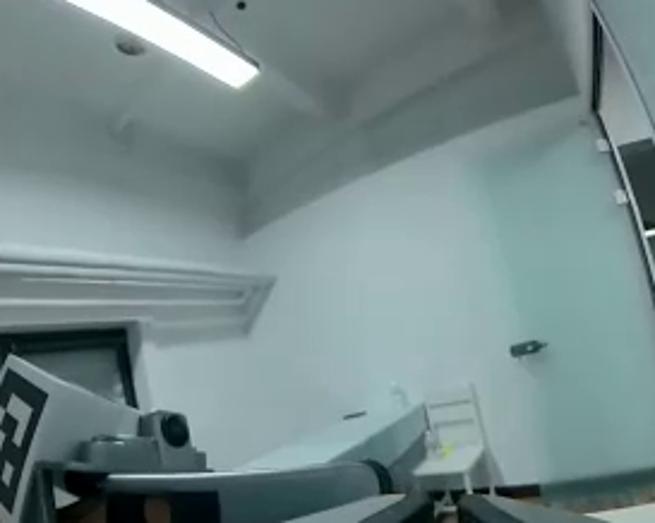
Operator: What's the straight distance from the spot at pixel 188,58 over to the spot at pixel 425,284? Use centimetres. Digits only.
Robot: 189.4
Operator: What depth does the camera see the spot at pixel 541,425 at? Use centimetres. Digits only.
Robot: 172.8
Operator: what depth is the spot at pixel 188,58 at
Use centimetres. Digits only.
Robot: 187.9
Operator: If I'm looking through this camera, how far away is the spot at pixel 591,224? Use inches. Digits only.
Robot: 66.9
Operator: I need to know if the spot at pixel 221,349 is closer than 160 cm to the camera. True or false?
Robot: False.
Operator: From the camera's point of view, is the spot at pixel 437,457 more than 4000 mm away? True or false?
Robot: False.
